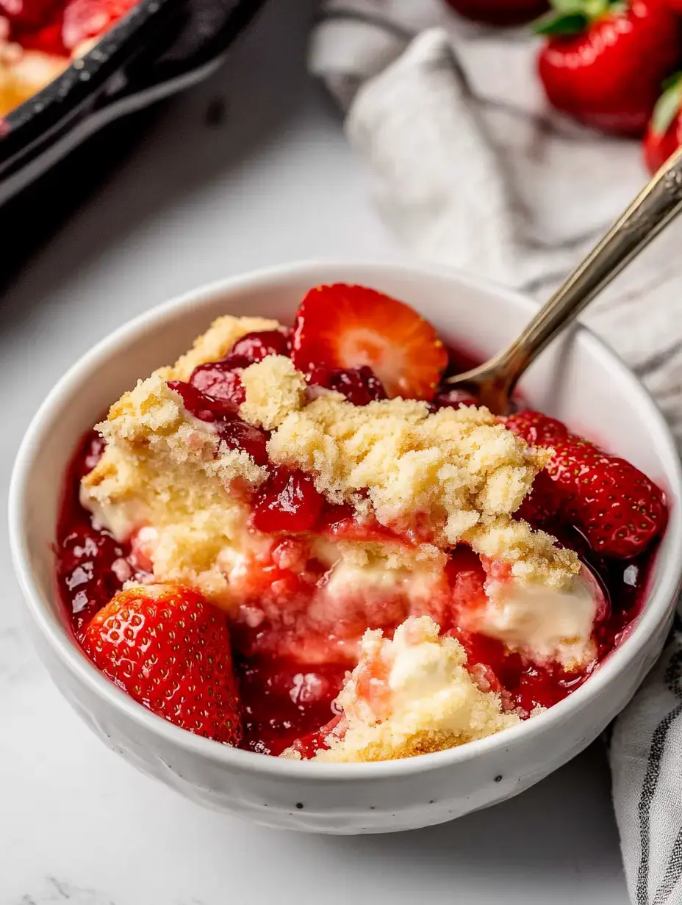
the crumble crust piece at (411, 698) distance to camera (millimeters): 298
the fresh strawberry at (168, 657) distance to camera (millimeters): 301
